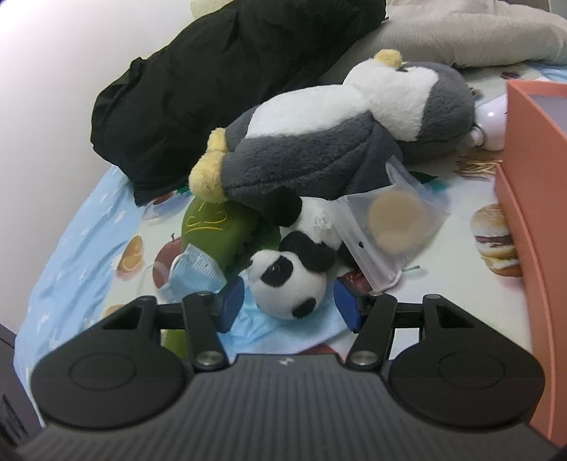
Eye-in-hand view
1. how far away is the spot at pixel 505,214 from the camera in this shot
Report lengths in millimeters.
189 mm
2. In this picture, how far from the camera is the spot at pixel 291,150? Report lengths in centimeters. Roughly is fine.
21 cm
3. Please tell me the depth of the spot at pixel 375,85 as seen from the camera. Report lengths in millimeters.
227 mm
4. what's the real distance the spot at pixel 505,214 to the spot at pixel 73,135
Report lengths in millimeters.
1663 mm
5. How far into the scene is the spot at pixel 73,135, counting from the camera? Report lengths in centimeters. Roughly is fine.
102 cm
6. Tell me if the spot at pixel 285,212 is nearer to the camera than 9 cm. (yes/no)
no
